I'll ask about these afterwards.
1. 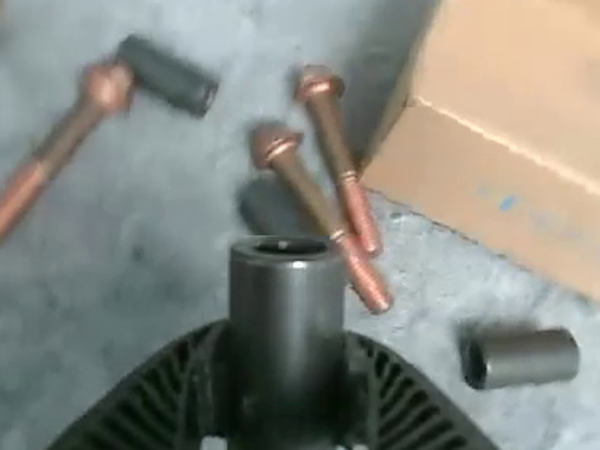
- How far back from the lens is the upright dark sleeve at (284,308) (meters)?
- Roughly 0.104 m.
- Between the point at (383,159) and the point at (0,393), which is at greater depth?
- The point at (383,159).
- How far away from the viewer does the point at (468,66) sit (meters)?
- Roughly 0.304 m.
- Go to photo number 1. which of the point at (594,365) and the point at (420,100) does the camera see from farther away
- The point at (594,365).
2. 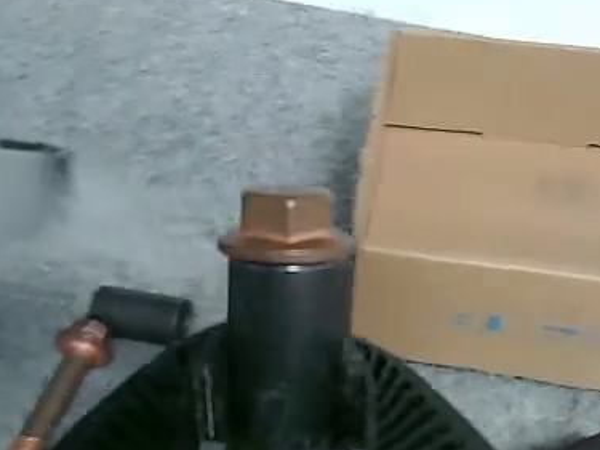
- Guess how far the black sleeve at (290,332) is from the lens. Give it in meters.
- Roughly 0.103 m.
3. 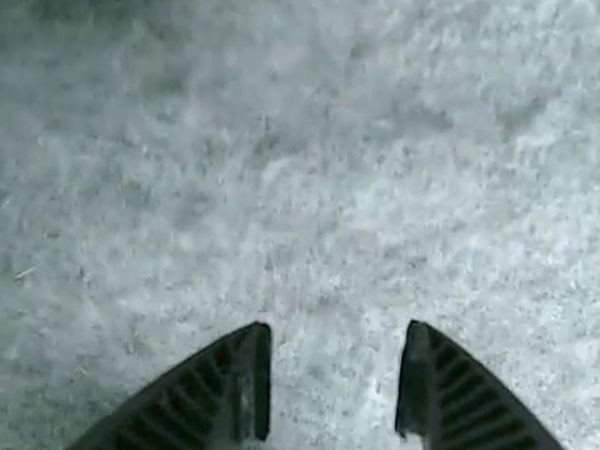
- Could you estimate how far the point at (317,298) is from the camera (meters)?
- Roughly 0.226 m.
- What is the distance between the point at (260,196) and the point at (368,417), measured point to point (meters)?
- Roughly 0.078 m.
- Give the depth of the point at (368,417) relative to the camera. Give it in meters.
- Roughly 0.229 m.
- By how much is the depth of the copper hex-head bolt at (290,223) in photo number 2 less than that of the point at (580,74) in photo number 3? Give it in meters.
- 0.111 m.
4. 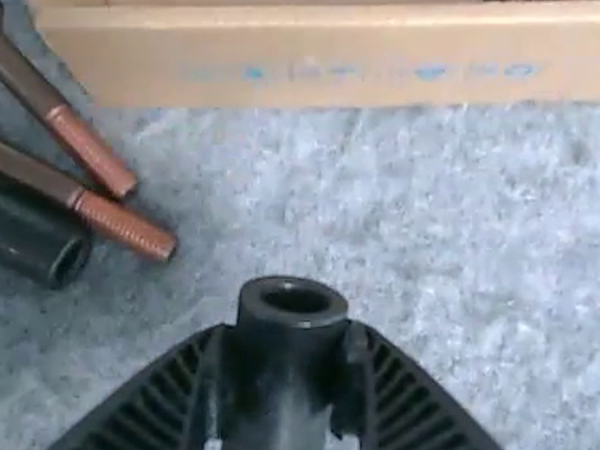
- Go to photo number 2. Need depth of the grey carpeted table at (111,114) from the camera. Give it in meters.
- Roughly 0.387 m.
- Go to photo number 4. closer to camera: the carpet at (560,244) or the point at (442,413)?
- The point at (442,413).
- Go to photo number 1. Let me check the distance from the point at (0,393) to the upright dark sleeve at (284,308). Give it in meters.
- Roughly 0.128 m.
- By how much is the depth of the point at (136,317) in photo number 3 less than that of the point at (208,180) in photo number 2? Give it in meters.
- 0.112 m.
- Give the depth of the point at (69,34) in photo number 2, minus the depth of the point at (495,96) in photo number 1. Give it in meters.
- 0.169 m.
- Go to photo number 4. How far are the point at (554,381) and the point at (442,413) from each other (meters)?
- Roughly 0.098 m.
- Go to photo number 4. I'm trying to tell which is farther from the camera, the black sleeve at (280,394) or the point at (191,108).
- The point at (191,108).
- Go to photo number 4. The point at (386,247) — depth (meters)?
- Roughly 0.197 m.
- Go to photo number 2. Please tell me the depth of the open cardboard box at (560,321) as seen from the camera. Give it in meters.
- Roughly 0.223 m.
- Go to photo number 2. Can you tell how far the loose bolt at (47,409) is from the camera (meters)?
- Roughly 0.235 m.
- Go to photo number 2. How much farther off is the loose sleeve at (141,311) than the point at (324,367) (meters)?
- Roughly 0.151 m.
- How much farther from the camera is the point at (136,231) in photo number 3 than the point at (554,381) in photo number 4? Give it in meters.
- 0.036 m.
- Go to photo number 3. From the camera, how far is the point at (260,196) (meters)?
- Roughly 0.221 m.
